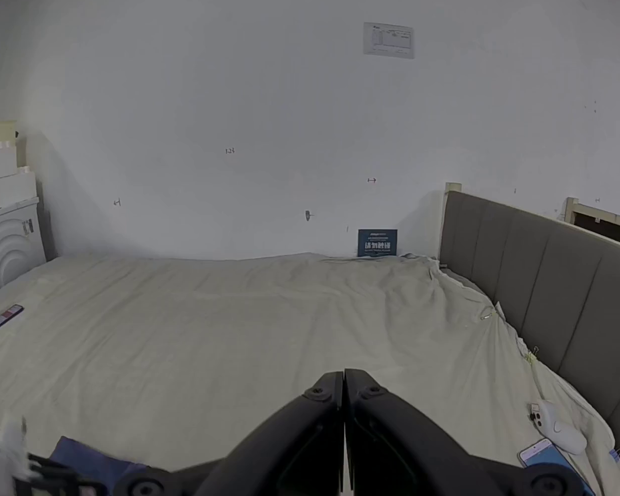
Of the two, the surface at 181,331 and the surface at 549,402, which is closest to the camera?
The surface at 549,402.

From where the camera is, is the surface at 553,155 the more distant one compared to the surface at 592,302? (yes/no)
Yes.

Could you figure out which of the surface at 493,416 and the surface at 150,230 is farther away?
The surface at 150,230.

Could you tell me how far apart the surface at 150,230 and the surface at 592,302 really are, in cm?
162.0 cm.

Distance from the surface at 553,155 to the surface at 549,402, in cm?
140.2 cm.

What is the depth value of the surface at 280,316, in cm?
74.6 cm.

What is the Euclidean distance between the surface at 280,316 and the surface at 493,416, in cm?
55.9 cm.

